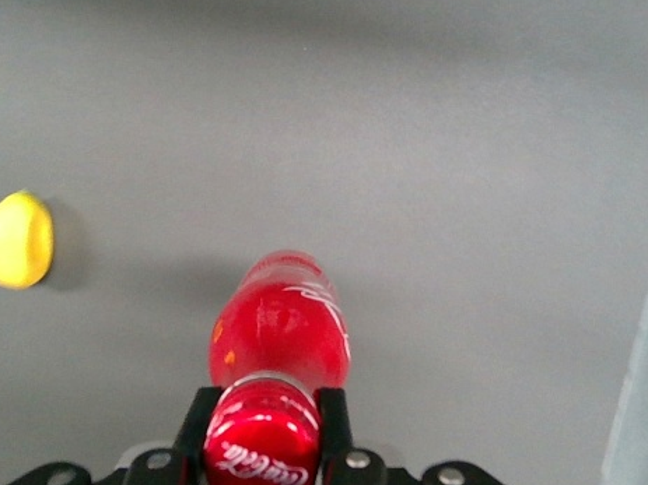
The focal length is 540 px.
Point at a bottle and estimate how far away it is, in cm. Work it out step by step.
Position in the image: (280, 348)
Edge pixels: (213, 380), (340, 386)
Apparent span = √((340 - 213)² + (386 - 380)²) = 127 px
Physical span ≈ 4.0 cm
Depth = focal length · physical span / apparent span = 540 · 4.0 / 127 = 17.0 cm
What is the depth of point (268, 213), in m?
0.505
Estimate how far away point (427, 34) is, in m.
0.479
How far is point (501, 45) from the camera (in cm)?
47.7
